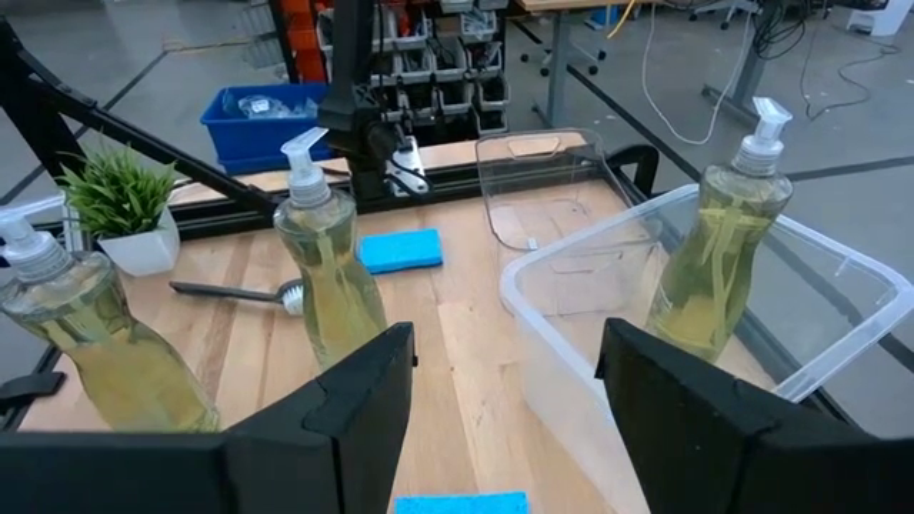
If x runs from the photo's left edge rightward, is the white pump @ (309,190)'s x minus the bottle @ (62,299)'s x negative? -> no
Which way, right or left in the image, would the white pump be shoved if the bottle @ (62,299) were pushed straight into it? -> right
